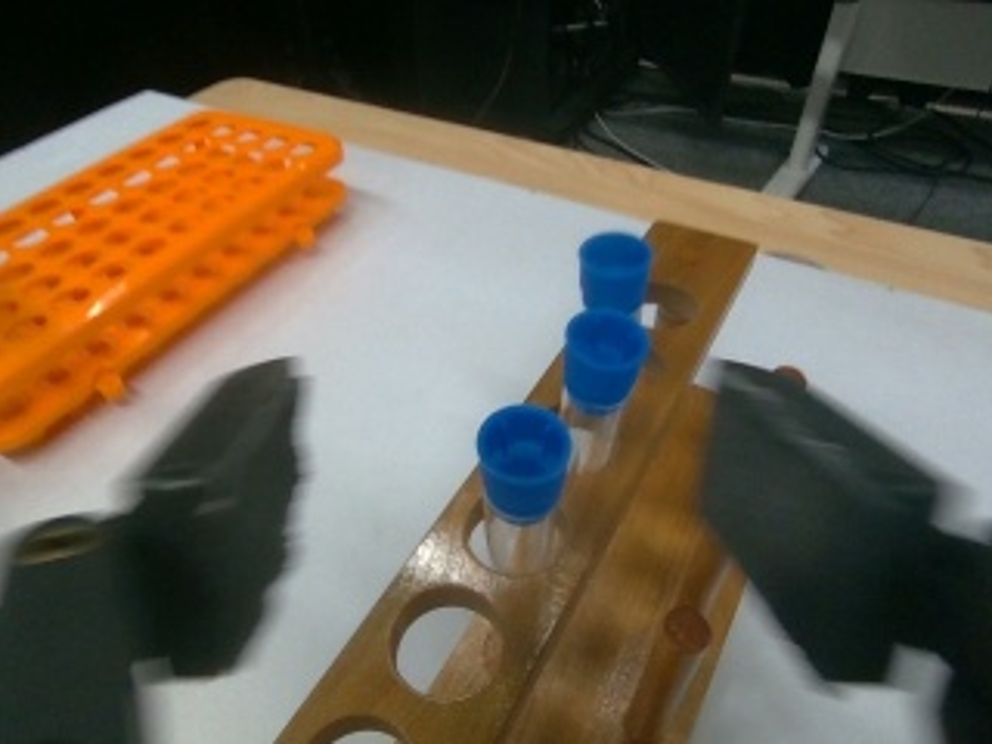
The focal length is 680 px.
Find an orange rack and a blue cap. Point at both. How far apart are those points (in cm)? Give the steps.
Orange rack: pixel (88, 271), depth ≈ 31.1 cm
Blue cap: pixel (522, 441), depth ≈ 10.6 cm
Gap across the image ≈ 18.3 cm
Depth gap = 31.1 - 10.6 = 20.5 cm
Straight-line distance = √(gap across the image² + depth gap²) = √(18.3² + 20.5²) = 27.5 cm
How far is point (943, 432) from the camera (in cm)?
26.2
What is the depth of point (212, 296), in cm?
34.1
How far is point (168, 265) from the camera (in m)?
0.312
